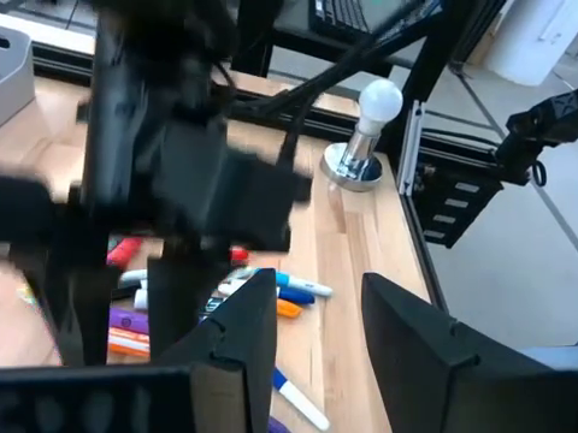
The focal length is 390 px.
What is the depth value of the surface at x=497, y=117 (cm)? 314.8
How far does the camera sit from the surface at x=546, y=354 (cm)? 72.1
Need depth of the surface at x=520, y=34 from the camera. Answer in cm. 350.4
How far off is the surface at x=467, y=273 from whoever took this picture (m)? 1.771
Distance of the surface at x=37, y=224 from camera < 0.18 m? yes
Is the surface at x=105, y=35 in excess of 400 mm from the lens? no
